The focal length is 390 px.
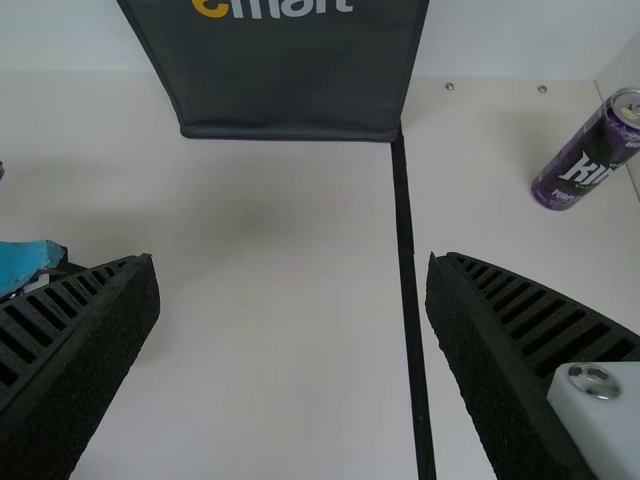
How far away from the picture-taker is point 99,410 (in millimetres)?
82

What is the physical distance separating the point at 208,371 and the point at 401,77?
38.9cm

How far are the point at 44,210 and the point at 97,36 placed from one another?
25.4cm

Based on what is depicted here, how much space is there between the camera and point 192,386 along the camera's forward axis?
1.324 feet

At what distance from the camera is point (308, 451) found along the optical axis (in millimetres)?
380

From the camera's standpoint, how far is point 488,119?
563mm

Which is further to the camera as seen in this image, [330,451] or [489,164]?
[489,164]

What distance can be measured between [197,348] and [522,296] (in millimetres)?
391

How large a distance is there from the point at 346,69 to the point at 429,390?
359 mm

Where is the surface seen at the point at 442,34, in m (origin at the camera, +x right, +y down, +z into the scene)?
(0.168, -0.284, 0.539)

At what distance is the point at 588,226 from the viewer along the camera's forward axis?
19.39 inches

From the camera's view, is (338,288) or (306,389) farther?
(338,288)

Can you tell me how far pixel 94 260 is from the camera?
461mm

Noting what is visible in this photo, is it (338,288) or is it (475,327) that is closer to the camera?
(475,327)

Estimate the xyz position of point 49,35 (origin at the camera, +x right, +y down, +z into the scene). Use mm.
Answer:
(-375, -282, 537)

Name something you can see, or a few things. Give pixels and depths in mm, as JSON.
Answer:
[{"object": "purple cylindrical metal can", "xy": [590, 156], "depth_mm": 411}]

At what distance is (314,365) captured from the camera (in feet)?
1.361

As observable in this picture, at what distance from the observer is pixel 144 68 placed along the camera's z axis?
0.585 metres
